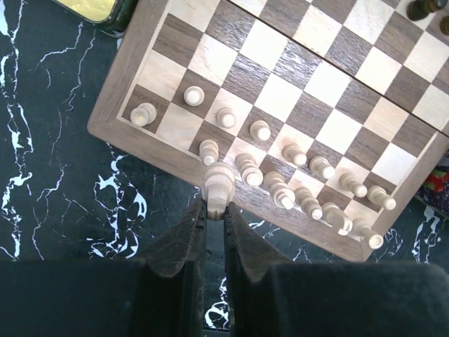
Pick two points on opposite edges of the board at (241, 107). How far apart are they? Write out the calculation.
Physical span ≈ 28.4 cm
Opposite edges: (120, 47), (413, 194)
Span in pixels = √((413 - 120)² + (194 - 47)²) = 328 px
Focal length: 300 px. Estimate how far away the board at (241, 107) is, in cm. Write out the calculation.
Depth = focal length · physical span / span in pixels = 300 · 28.4 / 328 = 26.0 cm
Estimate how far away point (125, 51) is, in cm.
23.5
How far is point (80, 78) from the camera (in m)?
0.263
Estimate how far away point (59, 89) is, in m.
0.264
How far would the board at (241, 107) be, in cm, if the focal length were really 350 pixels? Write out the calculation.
Depth = focal length · physical span / span in pixels = 350 · 28.4 / 328 = 30.3 cm
